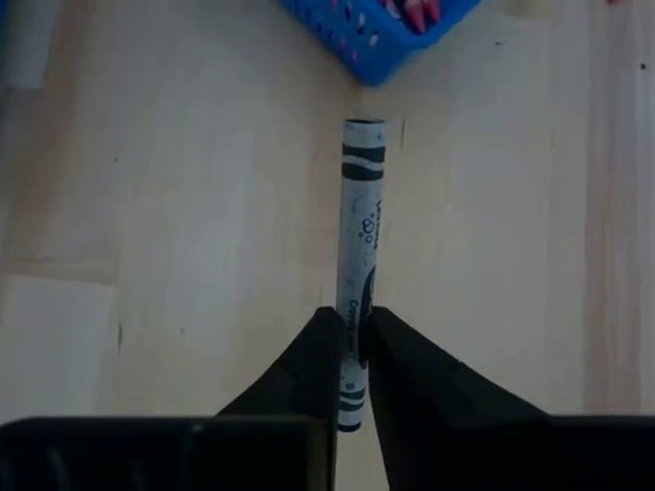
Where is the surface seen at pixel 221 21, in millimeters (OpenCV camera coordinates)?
(-49, -103, 201)

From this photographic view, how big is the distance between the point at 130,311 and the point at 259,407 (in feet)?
0.436

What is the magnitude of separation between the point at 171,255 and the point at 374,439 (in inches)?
4.39

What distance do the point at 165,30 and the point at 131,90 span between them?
0.033 metres

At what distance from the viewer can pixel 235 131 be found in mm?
193

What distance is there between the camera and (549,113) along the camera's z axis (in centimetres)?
21.9

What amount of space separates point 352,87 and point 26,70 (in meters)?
0.142

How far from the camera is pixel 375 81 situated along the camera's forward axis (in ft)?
0.644

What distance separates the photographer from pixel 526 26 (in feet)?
0.740

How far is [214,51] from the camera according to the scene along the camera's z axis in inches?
7.79

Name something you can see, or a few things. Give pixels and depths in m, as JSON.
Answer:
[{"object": "grey crayon", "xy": [359, 233], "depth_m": 0.093}]

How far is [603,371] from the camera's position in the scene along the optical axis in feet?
0.654

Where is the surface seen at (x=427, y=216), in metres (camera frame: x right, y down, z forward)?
(0.044, -0.013, 0.199)

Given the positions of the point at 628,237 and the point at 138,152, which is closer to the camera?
the point at 138,152

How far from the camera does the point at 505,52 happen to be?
0.725 ft

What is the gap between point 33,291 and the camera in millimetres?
169

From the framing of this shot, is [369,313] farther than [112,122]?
No
